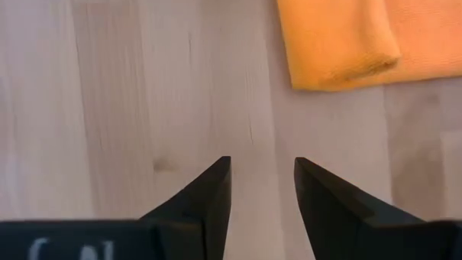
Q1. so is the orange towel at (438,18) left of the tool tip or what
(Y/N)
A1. N

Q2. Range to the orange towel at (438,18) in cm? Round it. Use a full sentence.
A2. The orange towel at (438,18) sits 20 cm from the camera.

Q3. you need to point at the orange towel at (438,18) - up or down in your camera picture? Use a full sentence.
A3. Aiming the end effector at the orange towel at (438,18) requires, in the camera image, a move up.

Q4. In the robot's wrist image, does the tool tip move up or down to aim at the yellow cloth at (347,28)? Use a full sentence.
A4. As shown by the wrist cam, the gripper reaches the yellow cloth at (347,28) in aim by moving up.

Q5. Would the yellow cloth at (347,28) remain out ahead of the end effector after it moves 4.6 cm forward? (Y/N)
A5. Y

